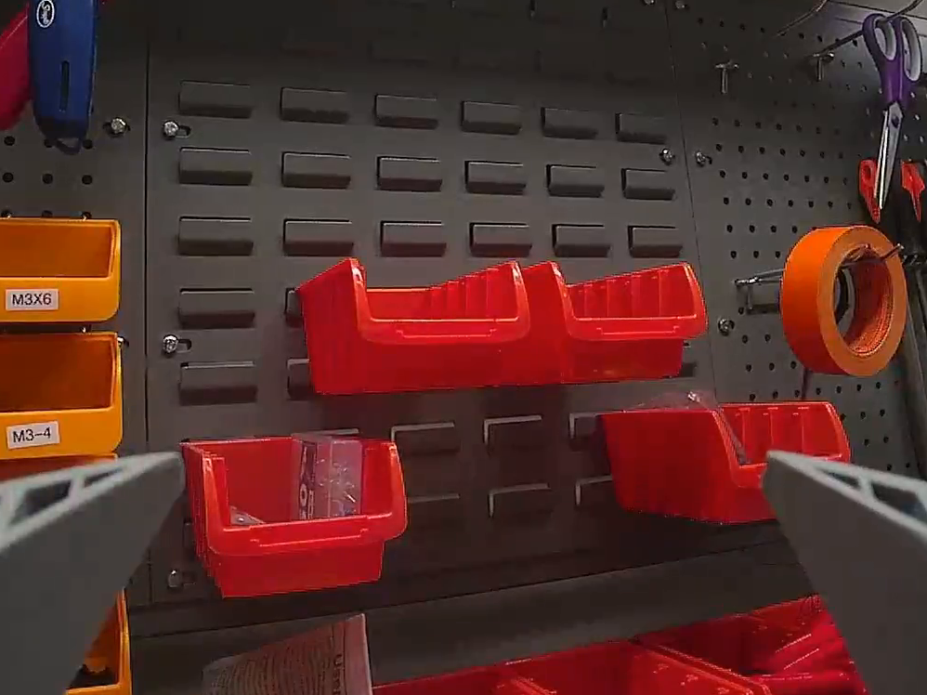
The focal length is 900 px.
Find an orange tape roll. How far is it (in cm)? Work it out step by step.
Location: (820, 316)
Edges: (844, 227), (844, 374)
Span in the image = 374 - 227 = 147 px
Physical span ~ 11.3 cm
Depth = focal length * physical span / span in the image = 900 * 11.3 / 147 = 69.2 cm
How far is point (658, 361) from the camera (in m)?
0.576
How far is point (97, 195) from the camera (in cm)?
60.3
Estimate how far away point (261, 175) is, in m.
0.649
